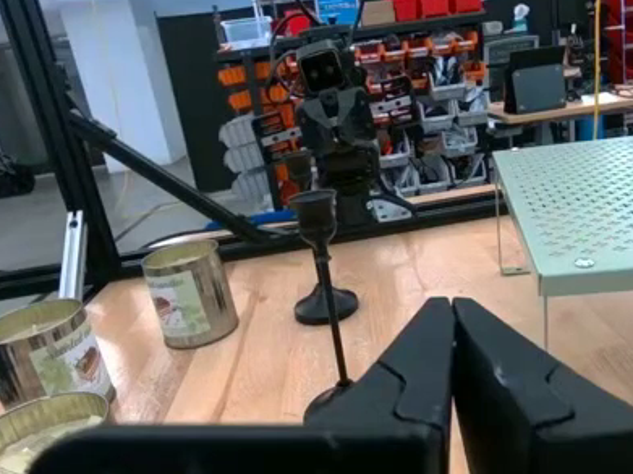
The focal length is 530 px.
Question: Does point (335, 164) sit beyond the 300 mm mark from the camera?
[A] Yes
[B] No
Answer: A

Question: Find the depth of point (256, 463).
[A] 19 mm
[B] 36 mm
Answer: B

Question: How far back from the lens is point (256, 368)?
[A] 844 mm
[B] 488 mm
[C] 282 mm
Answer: B

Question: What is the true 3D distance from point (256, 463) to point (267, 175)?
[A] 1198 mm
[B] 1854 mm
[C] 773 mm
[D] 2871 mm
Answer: D

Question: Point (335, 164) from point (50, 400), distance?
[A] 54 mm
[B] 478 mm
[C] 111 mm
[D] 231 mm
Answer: B

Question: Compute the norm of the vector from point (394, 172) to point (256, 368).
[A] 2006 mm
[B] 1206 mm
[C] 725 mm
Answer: A

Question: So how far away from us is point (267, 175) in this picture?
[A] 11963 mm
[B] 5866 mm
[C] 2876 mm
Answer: C

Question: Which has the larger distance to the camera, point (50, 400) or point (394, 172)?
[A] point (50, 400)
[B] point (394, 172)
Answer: B

